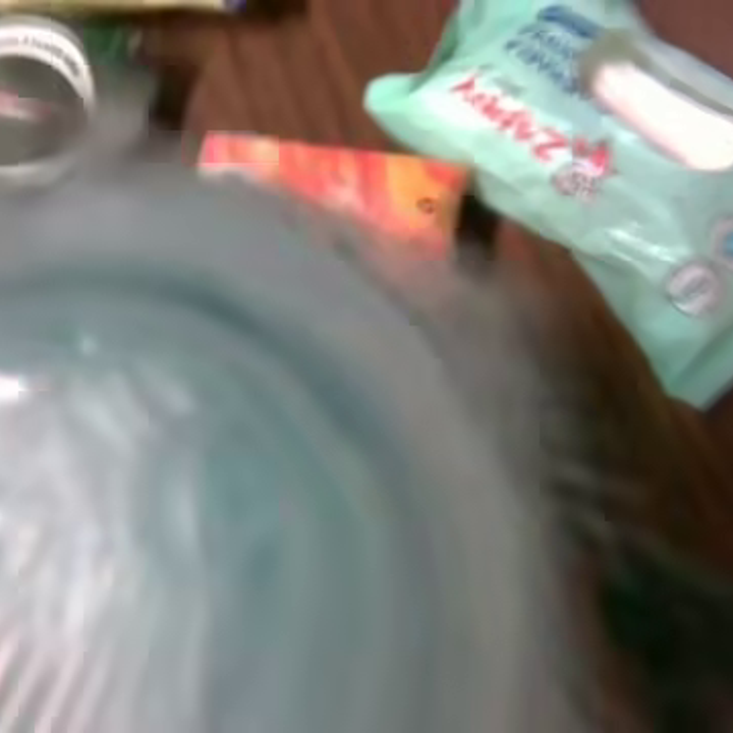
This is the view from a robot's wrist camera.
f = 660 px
The gripper needs to line up with the snack bag @ (398, 192); what side-to-side move does that take (mm)?
right: 32 mm

How far is the snack bag @ (398, 192) in front of your fingers, counting only the gripper's forward direction (mm)?
approximately 104 mm

